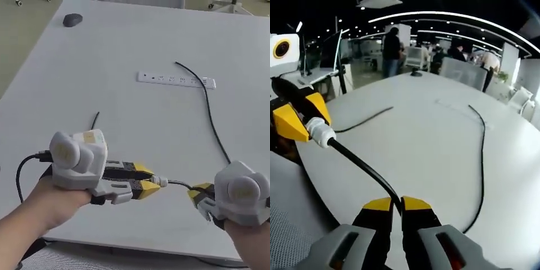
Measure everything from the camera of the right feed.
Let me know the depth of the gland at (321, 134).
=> 0.080 meters
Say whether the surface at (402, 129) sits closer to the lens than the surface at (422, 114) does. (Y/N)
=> Y
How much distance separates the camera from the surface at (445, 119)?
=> 0.449 meters
